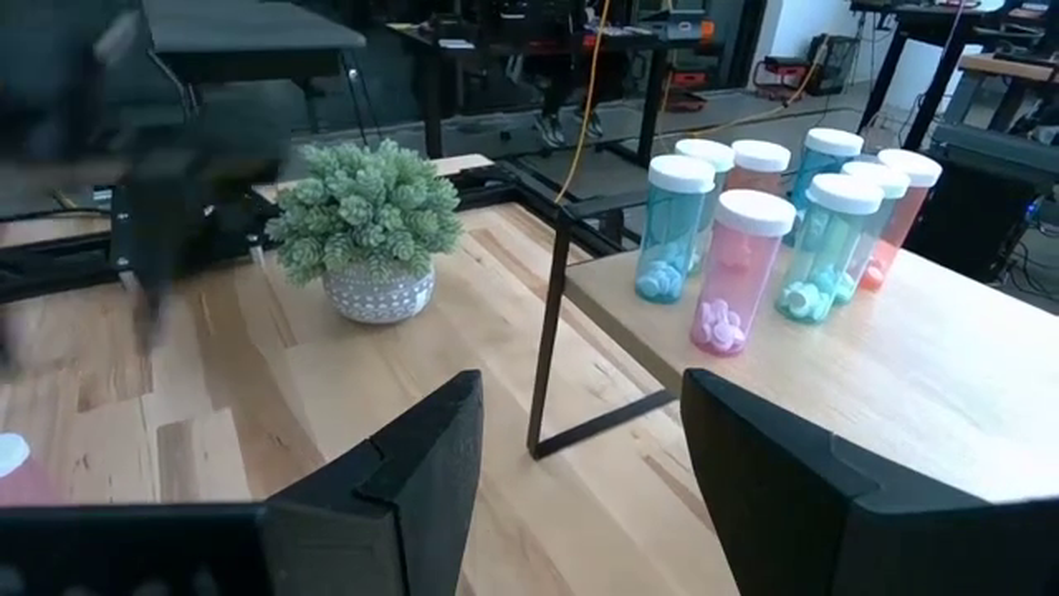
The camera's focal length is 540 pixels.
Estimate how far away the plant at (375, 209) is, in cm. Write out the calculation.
Physical size ≈ 13.5 cm
Edges: (277, 217), (456, 204)
Size in pixels = √((456 - 277)² + (217 - 204)²) = 179 px
Depth = focal length × physical size / size in pixels = 540 × 13.5 / 179 = 40.7 cm
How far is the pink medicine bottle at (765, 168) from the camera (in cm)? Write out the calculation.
Physical size ≈ 2.1 cm
Edges: (735, 164), (783, 171)
Size in pixels = √((783 - 735)² + (171 - 164)²) = 49 px
Depth = focal length × physical size / size in pixels = 540 × 2.1 / 49 = 23.1 cm
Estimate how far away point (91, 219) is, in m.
0.578
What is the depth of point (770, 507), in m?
0.074
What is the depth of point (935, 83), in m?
2.719
